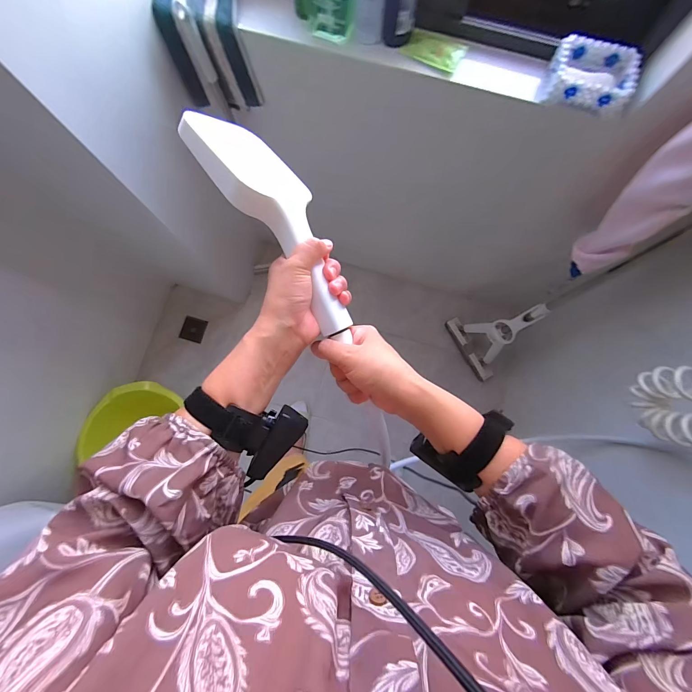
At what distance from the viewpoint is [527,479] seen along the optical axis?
254 millimetres

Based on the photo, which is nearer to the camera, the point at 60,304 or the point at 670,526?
the point at 670,526

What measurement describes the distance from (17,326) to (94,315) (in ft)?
0.749

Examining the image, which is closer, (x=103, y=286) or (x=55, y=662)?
(x=55, y=662)

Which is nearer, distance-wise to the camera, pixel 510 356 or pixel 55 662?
pixel 55 662

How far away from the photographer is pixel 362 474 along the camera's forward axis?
14.47 inches

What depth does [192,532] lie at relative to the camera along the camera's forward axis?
25.2cm

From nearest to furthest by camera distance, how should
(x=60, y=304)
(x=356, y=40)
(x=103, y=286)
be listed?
(x=356, y=40) → (x=60, y=304) → (x=103, y=286)

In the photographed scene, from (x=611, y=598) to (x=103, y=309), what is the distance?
1.381 m

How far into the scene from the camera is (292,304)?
0.300m

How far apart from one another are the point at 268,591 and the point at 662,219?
29.73 inches

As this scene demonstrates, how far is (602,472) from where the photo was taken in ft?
2.683

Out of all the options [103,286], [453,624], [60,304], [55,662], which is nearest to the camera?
[55,662]

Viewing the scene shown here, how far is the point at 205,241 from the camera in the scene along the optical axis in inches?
52.93

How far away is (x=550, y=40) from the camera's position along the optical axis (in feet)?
1.822

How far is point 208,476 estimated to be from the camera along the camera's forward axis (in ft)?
0.889

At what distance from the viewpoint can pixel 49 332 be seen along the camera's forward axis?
98.8 cm

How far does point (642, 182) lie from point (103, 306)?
56.61 inches

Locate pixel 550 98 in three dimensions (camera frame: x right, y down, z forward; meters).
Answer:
(0.338, -0.409, 0.557)

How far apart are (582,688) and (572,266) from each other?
80.9 centimetres

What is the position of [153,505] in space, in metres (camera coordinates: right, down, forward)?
(-0.132, 0.110, 0.232)

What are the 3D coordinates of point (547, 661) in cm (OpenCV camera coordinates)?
(11.5, 18.0, 19.3)

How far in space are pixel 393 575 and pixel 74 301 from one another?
1210 mm
